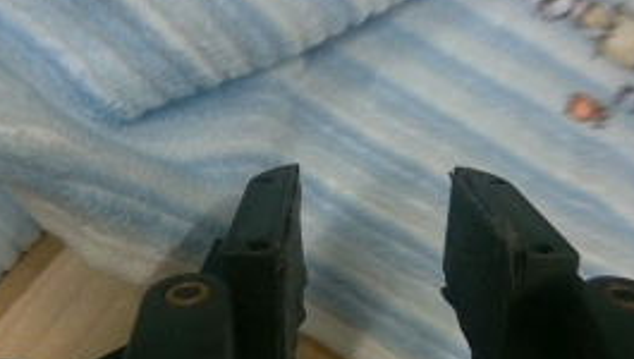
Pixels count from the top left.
> How much farther than pixel (37, 218) is pixel (484, 108) from the camera in cm? Number only.
3.4
> How much farther than pixel (474, 226) is pixel (127, 300) from the camera in cm? Number only.
2.4
> How much farther than pixel (108, 159) is pixel (608, 34) from the camera in cm? Number only.
6.0
> Quick check: how far is pixel (127, 300) from pixel (608, 34) in cm? Number only.
16.3
> Measure pixel (108, 159) to pixel (474, 226), straight line. Report lengths in cm. Number only.
7.3
